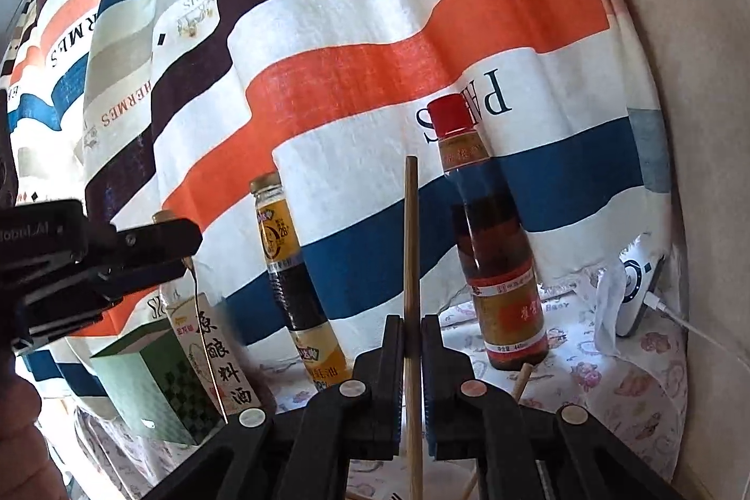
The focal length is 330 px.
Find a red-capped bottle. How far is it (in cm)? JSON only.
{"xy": [495, 252], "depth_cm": 27.2}
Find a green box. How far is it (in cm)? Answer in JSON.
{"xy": [146, 374], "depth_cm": 24.6}
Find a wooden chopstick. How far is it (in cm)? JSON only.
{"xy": [412, 211], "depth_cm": 12.8}
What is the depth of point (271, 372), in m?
0.39
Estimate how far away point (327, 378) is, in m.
0.29
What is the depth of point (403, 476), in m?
0.27
